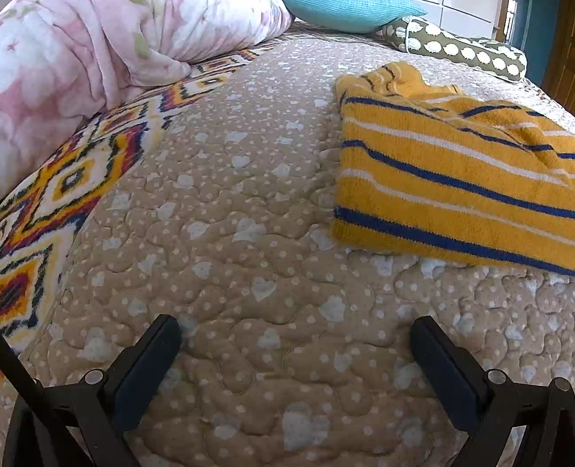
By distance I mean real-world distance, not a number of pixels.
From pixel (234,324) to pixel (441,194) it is 11.5cm.
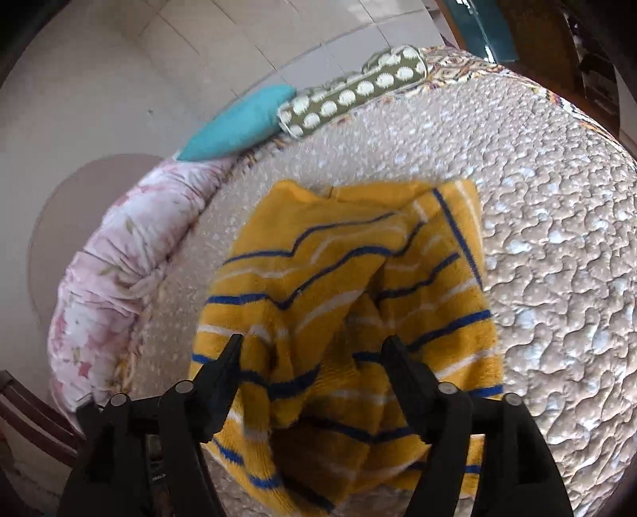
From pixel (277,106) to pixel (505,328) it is 68.8cm.
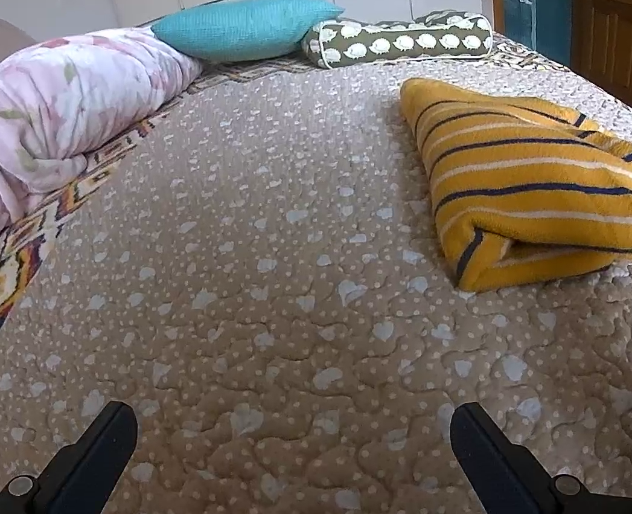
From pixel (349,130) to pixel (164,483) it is 39.2cm.
